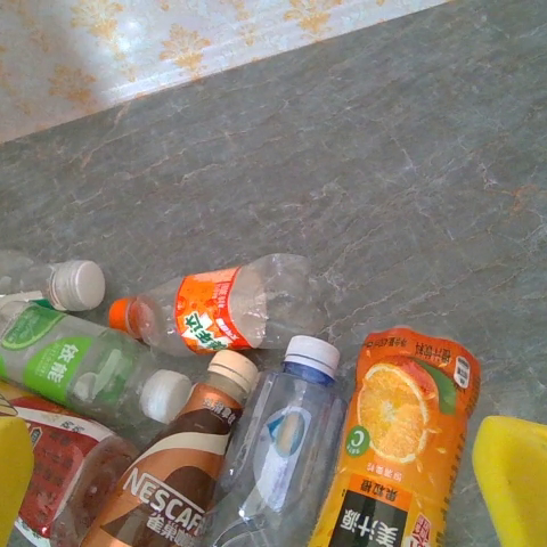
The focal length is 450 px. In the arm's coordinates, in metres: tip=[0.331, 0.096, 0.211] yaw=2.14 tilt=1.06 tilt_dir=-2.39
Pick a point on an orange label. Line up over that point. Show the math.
Orange label: pixel (206, 327)
Where the gripper would land: (343, 504)
Gap right in the picture ≈ -0.075 m
Gap up in the picture ≈ 0.103 m
Picture right, in the arm's axes = (cos(yaw), sin(yaw)) = (cos(2.14), sin(2.14)) = (-0.539, 0.842)
Picture up, in the arm's axes = (-sin(yaw), cos(yaw)) = (-0.842, -0.539)
Move = gap right × picture right + gap up × picture up = -0.075 × (-0.539, 0.842) + 0.103 × (-0.842, -0.539) = (-0.046, -0.119) m
Goal = tip + move = (0.331, 0.096) + (-0.046, -0.119) = (0.285, -0.023) m
Length of the move = √((-0.046)² + (-0.119)²) = 0.128 m
Lined up before moving (within 0.02 m)? 0.128 ≥ 0.02, so no
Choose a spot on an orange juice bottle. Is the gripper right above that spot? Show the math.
Orange juice bottle: pixel (417, 382)
Where the gripper would land: (343, 504)
Gap right in the picture ≈ 0.043 m
Gap up in the picture ≈ 0.052 m
Picture right, in the arm's axes = (cos(yaw), sin(yaw)) = (cos(2.14), sin(2.14)) = (-0.539, 0.842)
Picture up, in the arm's axes = (-sin(yaw), cos(yaw)) = (-0.842, -0.539)
Move = gap right × picture right + gap up × picture up = 0.043 × (-0.539, 0.842) + 0.052 × (-0.842, -0.539) = (-0.067, 0.008) m
Goal = tip + move = (0.331, 0.096) + (-0.067, 0.008) = (0.264, 0.104) m
Length of the move = √((-0.067)² + 0.008²) = 0.067 m
Lined up (within 0.02 m)? 0.067 ≥ 0.02, so no
